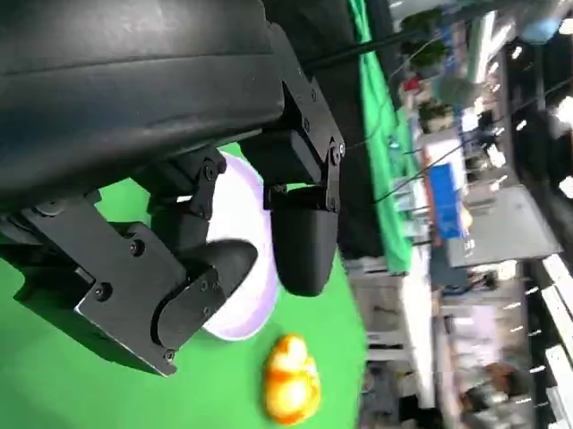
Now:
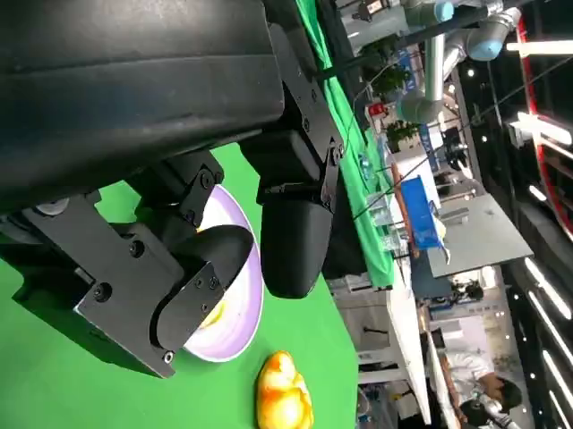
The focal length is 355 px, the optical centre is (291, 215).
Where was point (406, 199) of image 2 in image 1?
[432, 186]
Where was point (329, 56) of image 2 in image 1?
[368, 28]
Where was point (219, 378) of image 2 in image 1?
[232, 356]
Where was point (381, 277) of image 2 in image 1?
[398, 262]
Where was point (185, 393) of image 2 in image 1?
[198, 370]
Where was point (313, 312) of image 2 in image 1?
[328, 294]
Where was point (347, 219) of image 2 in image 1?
[368, 202]
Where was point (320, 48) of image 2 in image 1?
[360, 19]
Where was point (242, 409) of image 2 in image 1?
[251, 387]
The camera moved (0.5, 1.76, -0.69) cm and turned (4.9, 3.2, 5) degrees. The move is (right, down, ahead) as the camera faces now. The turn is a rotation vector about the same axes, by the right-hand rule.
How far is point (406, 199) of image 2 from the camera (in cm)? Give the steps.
In image 1: (432, 186)
Lens distortion: small
Corrected for the turn = (432, 186) rotated by (-4.9, -3.2, -5) degrees = (407, 206)
Parallax in y = 206 - 199 = 7 px, too small to triangulate
Depth ≈ 105.6 cm
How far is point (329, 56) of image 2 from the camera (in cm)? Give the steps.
In image 1: (368, 28)
Lens distortion: small
Corrected for the turn = (368, 28) rotated by (-4.9, -3.2, -5) degrees = (330, 62)
Parallax in y = 62 - 56 = 6 px, too small to triangulate
Depth ≈ 93.5 cm
